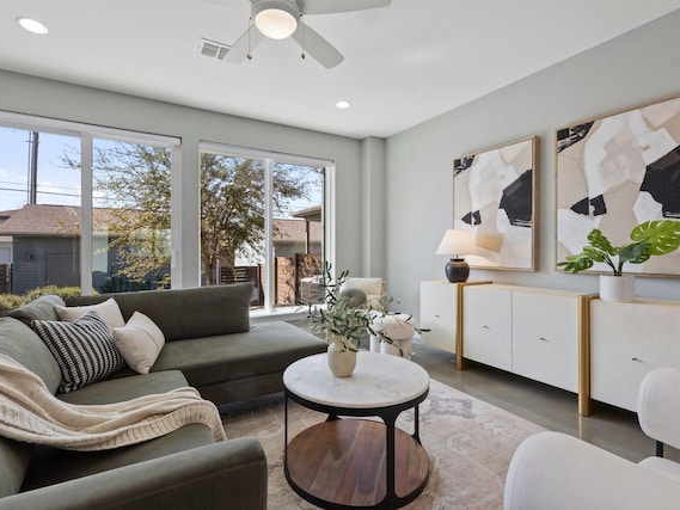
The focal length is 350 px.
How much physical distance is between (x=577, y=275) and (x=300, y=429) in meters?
2.41

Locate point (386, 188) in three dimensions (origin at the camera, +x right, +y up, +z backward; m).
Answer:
(0.64, 0.92, -4.79)

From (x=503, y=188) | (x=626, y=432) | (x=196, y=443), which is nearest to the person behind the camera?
(x=196, y=443)

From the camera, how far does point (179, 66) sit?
2.85 m

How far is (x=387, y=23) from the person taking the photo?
2.34 m

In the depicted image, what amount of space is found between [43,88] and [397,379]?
12.4 feet

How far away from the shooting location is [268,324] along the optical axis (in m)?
3.18

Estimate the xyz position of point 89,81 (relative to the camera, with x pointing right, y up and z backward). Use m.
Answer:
(-2.25, 1.55, -3.10)

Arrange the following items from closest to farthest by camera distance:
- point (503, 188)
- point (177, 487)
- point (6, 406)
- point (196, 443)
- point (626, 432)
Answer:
point (177, 487)
point (6, 406)
point (196, 443)
point (626, 432)
point (503, 188)

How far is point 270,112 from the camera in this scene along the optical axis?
3846 millimetres

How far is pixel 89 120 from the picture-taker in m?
3.21

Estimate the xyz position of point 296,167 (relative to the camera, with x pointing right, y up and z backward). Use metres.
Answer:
(-0.56, 1.13, -4.51)

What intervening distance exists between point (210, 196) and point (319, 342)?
2.27 metres

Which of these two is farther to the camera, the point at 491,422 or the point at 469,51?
the point at 469,51

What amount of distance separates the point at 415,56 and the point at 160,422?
2.90 m

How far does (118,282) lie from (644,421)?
3956 millimetres

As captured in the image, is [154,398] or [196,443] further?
[154,398]

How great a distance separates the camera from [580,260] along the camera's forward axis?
7.82 ft

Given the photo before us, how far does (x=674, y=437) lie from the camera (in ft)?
3.80

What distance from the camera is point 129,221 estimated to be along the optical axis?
3505 millimetres

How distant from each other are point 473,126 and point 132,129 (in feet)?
11.2

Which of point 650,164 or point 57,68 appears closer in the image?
point 650,164

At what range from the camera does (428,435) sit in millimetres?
2098
